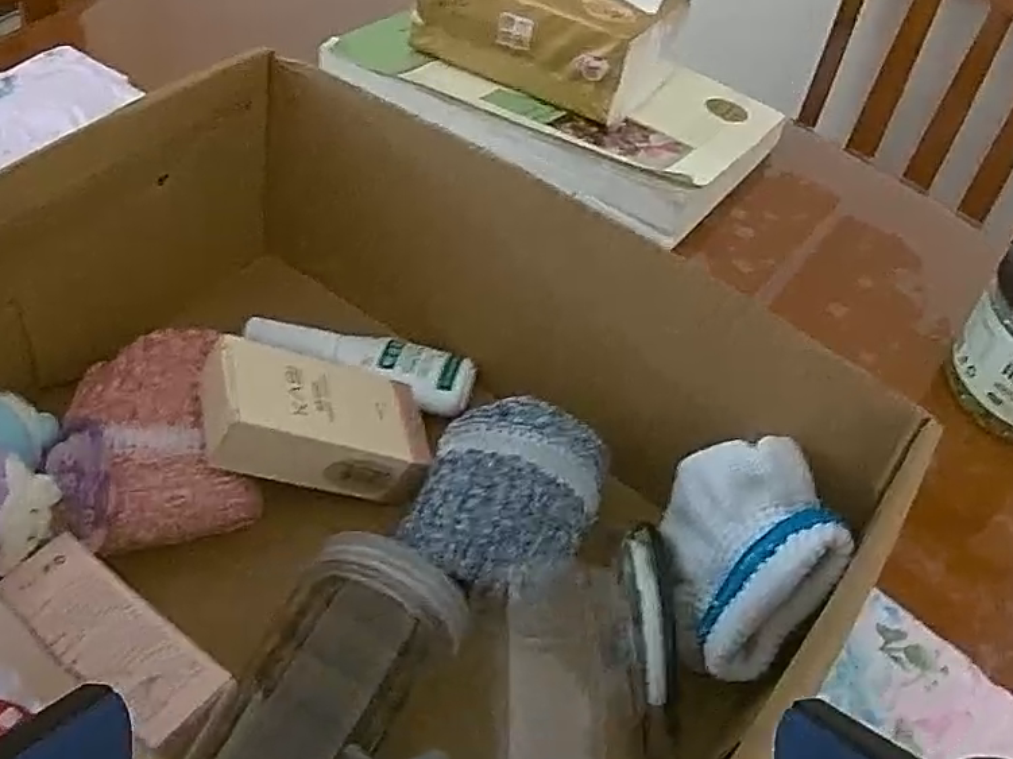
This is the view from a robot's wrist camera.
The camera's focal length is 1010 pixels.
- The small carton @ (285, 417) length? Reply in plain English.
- About 8.2cm, I think.
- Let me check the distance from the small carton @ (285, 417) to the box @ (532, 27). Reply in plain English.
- Around 29.3cm, point to point.
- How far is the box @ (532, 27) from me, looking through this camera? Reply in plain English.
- Somewhere near 49.5cm.
